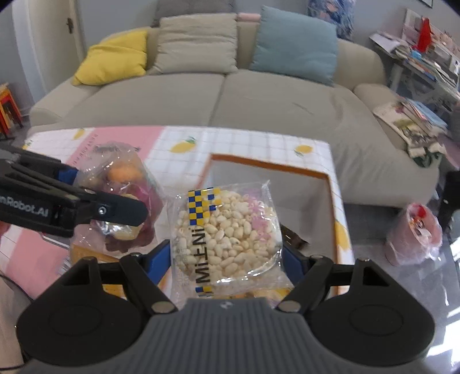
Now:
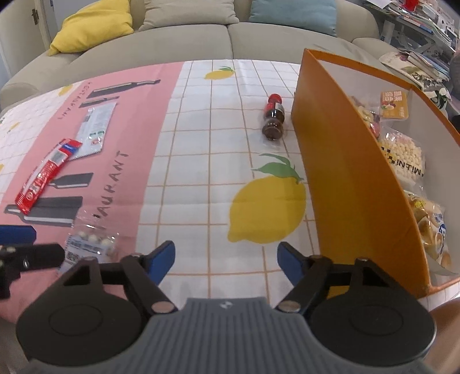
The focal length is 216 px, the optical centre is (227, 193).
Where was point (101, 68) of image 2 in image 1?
[108, 118]
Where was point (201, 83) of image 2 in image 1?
[164, 158]
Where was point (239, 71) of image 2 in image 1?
[199, 144]
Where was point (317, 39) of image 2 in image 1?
[303, 94]
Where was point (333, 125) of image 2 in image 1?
hidden
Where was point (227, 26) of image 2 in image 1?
[225, 76]
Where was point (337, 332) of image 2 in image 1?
on the gripper
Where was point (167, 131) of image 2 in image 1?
hidden
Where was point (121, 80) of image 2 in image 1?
[116, 140]
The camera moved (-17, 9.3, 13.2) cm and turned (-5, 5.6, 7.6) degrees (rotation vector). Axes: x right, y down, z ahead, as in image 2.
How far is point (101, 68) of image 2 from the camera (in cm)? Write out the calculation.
Same point in image 1: (108, 118)
Lens distortion: too large to triangulate
Depth ≈ 46.2 cm
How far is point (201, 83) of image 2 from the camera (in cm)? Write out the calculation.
Same point in image 1: (164, 158)
Lens distortion: too large to triangulate
Depth ≈ 35.8 cm
